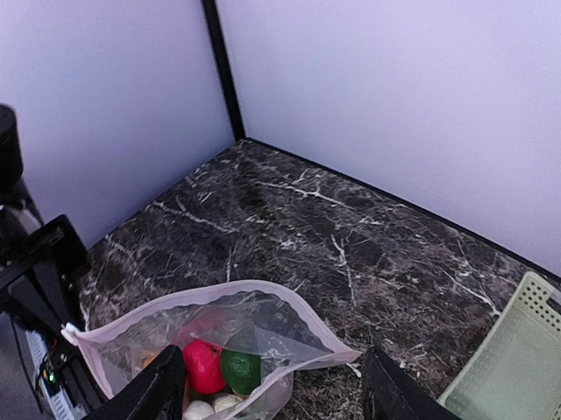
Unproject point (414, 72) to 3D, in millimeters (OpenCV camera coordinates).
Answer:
(263, -257, 474)

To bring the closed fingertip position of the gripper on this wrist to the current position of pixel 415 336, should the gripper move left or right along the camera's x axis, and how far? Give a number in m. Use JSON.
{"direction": "right", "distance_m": 0.235}

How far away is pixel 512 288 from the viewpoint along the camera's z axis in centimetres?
43.6

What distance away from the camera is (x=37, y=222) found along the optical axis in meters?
0.195

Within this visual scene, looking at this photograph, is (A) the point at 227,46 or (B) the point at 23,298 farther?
(A) the point at 227,46

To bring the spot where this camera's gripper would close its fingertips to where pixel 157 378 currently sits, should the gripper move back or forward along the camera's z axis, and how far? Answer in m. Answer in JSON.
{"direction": "back", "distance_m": 0.023}

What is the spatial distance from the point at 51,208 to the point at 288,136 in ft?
2.186

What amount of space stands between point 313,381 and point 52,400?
500 mm

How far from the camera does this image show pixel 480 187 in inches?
19.78

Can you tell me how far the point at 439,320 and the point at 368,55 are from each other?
1.669 ft

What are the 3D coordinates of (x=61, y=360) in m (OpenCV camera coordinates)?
(-0.424, 0.300, 0.450)

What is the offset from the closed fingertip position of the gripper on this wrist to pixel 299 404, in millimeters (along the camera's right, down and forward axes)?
(40, 234, 286)

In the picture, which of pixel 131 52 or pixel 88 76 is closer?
pixel 88 76

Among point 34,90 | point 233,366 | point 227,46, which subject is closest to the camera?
point 233,366

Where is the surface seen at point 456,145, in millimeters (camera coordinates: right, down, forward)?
(356, -126, 497)

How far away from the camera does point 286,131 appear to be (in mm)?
827

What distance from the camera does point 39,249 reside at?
0.188 meters

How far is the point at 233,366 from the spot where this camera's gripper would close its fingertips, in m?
0.270

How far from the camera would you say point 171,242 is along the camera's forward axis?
2.164ft

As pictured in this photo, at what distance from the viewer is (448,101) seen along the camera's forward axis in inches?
18.09

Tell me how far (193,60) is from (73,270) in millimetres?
708

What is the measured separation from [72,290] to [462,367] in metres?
0.531

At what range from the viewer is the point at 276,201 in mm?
706

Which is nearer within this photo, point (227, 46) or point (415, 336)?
point (415, 336)

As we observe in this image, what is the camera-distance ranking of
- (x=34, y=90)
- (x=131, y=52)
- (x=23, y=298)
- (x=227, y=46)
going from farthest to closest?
(x=227, y=46)
(x=131, y=52)
(x=34, y=90)
(x=23, y=298)

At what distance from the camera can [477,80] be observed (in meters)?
0.395

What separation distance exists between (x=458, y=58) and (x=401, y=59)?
0.367 ft
